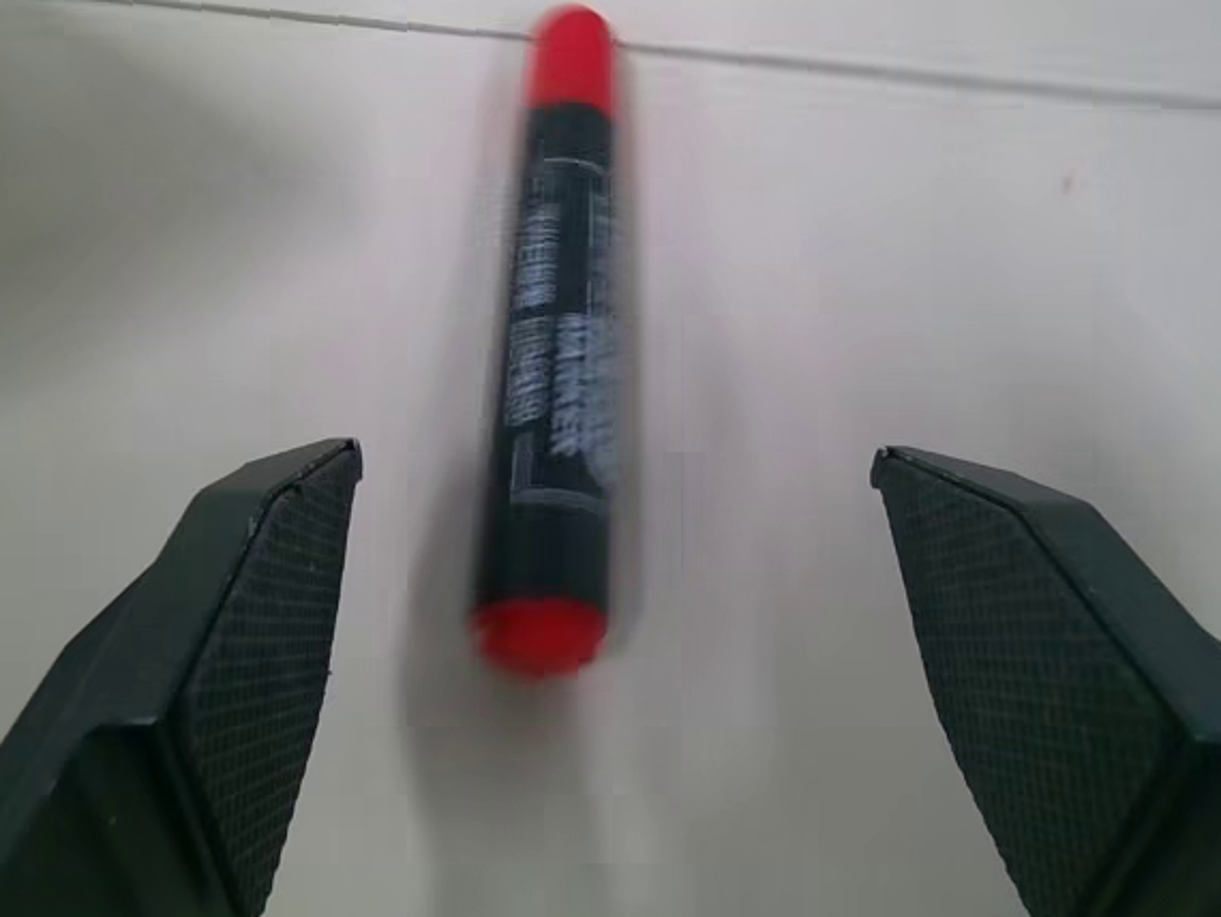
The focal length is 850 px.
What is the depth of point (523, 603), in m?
0.110
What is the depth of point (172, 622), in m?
0.062
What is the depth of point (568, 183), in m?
0.150
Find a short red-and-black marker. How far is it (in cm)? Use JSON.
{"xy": [558, 341], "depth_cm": 13.1}
